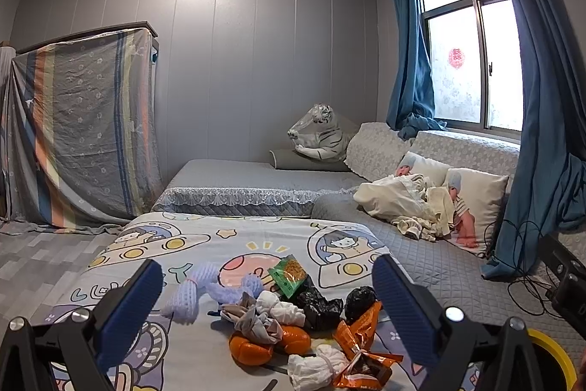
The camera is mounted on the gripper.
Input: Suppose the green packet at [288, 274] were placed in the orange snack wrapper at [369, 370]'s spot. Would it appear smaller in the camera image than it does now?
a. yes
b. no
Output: b
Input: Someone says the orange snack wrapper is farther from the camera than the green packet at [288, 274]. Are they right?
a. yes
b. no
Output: b
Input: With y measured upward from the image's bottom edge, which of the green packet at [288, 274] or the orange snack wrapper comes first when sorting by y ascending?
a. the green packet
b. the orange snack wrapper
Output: b
